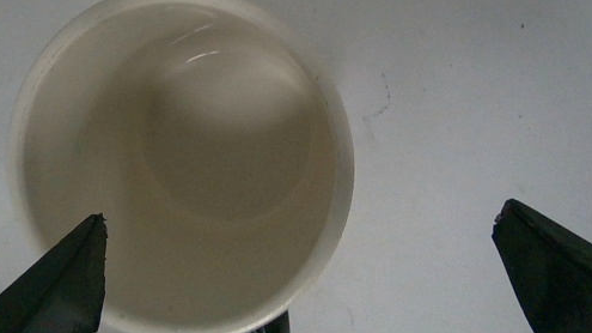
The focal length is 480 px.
Question: Please check if the cup at (176,113)'s width goes beyond 0.04 metres. (Y/N)
Answer: Y

